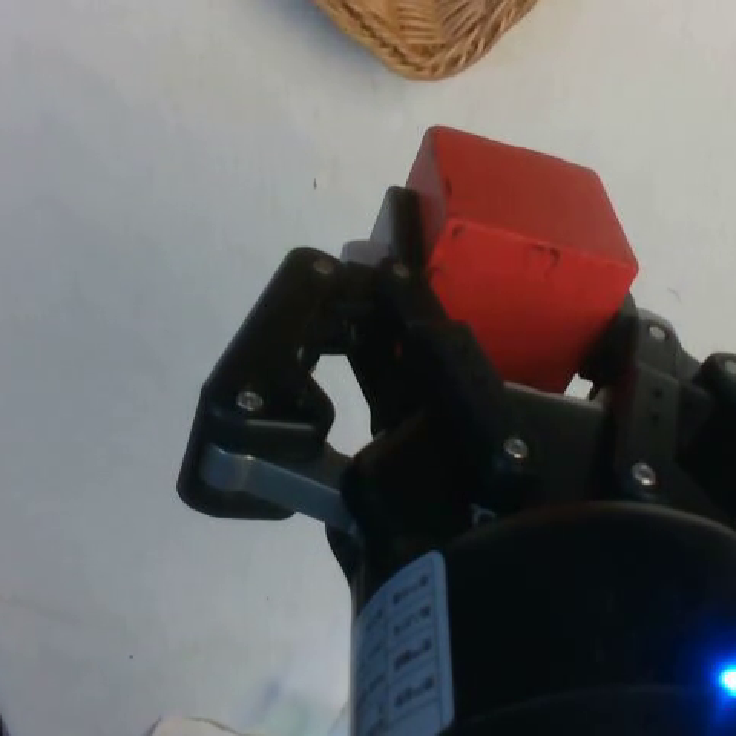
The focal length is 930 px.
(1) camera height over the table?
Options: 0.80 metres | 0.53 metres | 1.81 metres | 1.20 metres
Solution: 0.53 metres
